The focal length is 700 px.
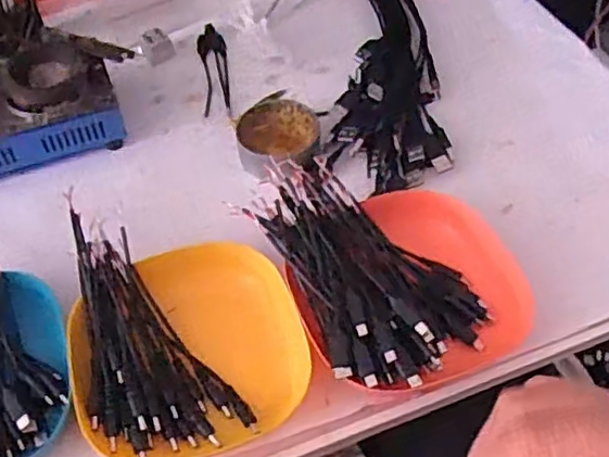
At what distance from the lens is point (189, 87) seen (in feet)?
2.041

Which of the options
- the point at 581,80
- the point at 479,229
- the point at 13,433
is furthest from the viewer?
the point at 581,80

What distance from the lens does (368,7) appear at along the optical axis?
641 millimetres

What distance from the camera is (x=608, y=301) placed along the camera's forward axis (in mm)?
460

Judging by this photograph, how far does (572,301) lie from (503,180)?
110mm

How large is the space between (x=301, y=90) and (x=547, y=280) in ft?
0.848

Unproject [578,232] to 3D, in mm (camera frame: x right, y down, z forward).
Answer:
(191, 3, 495)

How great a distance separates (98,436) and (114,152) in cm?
24.6

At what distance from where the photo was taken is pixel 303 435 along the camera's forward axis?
41.5cm

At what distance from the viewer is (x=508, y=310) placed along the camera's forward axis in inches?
17.45

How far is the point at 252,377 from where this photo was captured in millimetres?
429

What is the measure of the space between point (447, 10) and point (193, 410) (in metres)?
0.436

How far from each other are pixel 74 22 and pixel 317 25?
24.0cm

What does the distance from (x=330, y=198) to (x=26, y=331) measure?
0.702 feet

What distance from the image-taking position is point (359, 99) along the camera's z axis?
561 mm

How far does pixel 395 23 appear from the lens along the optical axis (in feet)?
2.055

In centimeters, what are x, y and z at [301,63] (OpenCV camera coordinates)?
(-0.3, -14.5, 61.6)

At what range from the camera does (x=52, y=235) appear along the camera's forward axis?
48.5 cm

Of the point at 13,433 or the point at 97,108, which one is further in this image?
the point at 97,108

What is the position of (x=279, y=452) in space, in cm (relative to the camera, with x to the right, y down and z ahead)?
(-1.5, 13.3, 41.6)

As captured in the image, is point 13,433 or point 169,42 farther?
point 169,42

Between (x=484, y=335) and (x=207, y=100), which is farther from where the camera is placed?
(x=207, y=100)

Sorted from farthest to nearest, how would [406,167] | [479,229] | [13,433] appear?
[406,167] > [479,229] > [13,433]
